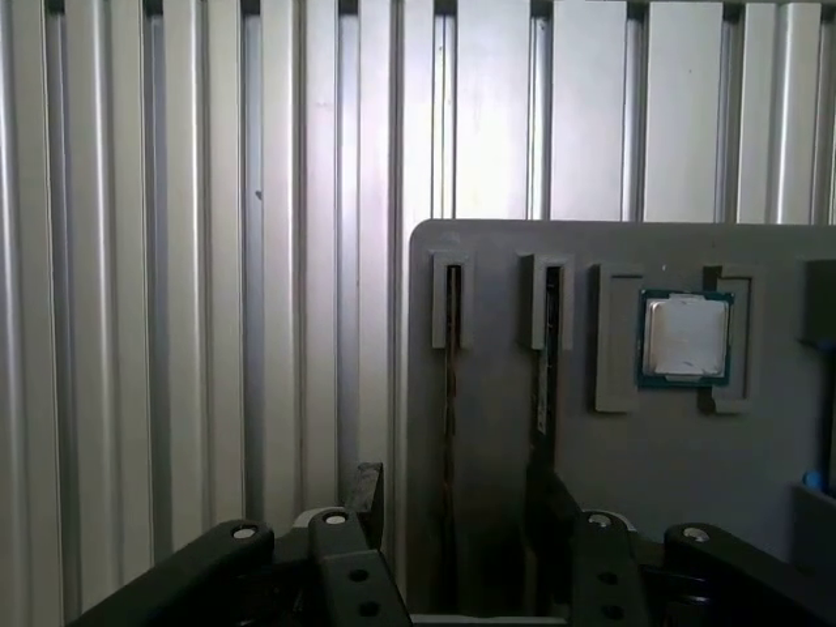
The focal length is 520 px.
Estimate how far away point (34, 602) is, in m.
0.221
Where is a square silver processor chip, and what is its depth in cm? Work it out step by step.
Position in the image: (686, 325)
Opposite edges: (684, 378), (688, 295)
Size in pixels = sqrt((688 - 684)^2 + (378 - 295)^2) = 83 px
Physical size ≈ 3.2 cm
Distance = focal length * physical size / size in pixels = 520 * 3.2 / 83 = 20.0 cm
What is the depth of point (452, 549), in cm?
20.7
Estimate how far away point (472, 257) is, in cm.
19.9
